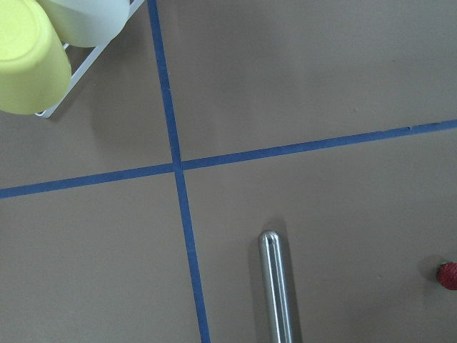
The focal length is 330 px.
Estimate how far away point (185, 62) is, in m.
0.360
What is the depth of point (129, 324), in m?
0.360
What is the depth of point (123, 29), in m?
0.355
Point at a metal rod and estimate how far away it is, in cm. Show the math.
Position in the image: (268, 239)
Edge pixels: (265, 288), (285, 286)
Size in the image = √((285 - 265)² + (288 - 286)²) = 20 px
True size ≈ 2.2 cm
Distance = focal length × true size / size in the image = 330 × 2.2 / 20 = 36.3 cm
